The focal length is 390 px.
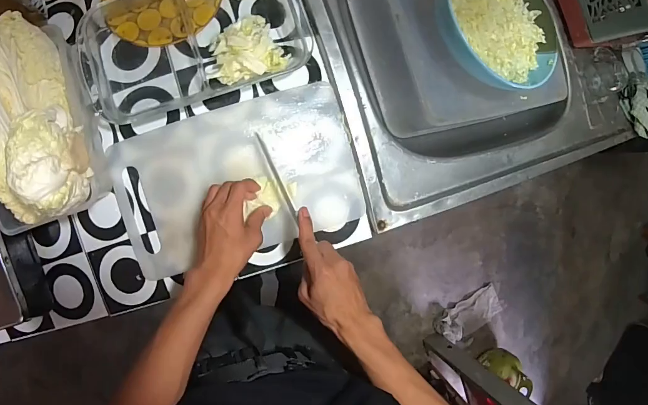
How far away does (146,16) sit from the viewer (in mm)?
443

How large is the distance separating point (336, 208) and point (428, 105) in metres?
0.198

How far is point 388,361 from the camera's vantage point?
40.5cm

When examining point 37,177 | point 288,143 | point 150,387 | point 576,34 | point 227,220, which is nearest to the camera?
point 37,177

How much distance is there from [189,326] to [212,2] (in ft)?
1.390

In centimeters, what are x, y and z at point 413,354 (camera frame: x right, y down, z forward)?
(38.6, 61.4, 147.3)

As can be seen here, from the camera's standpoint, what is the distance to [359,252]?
55.51 inches

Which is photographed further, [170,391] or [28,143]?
[170,391]

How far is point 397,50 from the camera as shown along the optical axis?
0.524m

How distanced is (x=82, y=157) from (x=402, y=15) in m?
0.454

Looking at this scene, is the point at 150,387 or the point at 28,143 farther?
the point at 150,387

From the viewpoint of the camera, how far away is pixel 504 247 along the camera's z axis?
61.58 inches

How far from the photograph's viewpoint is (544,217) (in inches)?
62.50

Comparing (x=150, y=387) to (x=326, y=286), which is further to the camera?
(x=326, y=286)

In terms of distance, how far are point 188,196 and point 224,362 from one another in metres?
0.219

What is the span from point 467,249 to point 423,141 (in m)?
1.020

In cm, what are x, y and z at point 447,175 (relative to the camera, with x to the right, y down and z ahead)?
(18.9, -4.3, 56.8)

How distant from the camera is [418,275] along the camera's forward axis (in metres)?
1.462

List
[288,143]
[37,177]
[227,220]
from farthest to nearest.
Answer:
[288,143] > [227,220] > [37,177]

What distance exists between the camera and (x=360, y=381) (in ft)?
1.313

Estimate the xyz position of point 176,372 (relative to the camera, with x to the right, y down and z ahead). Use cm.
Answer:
(-14.8, 17.6, 34.9)

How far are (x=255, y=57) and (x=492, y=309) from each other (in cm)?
155.7

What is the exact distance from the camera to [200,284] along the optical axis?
410 millimetres
